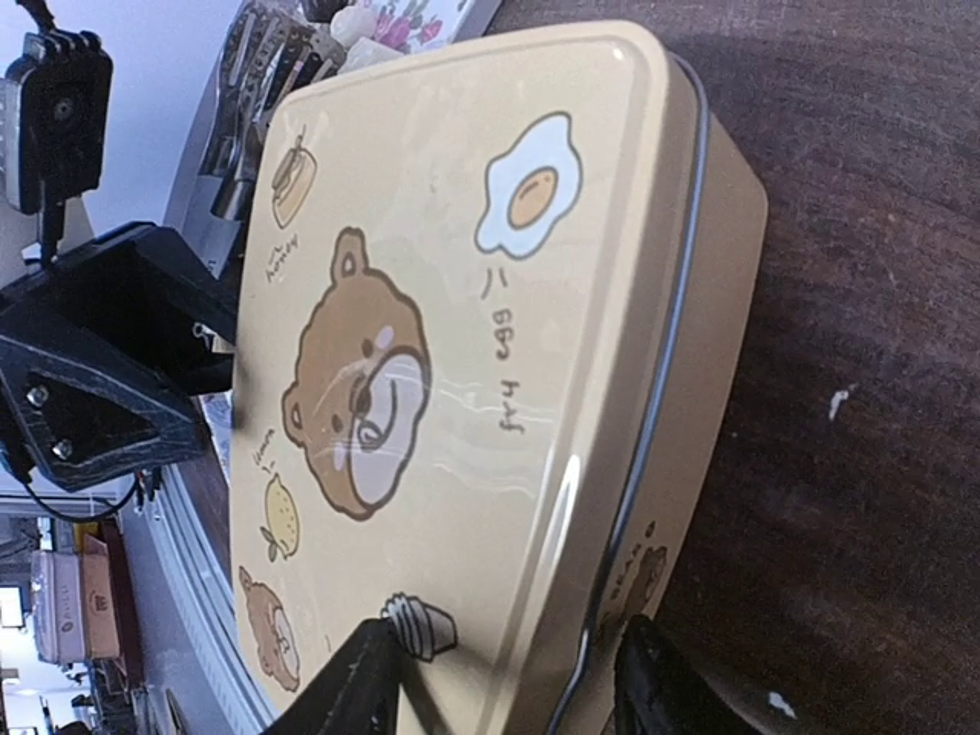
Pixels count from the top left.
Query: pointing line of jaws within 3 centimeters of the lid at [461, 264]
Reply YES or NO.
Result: NO
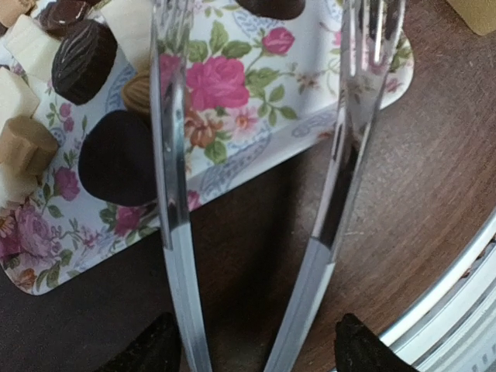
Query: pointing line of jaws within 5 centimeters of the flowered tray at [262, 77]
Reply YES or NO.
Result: NO
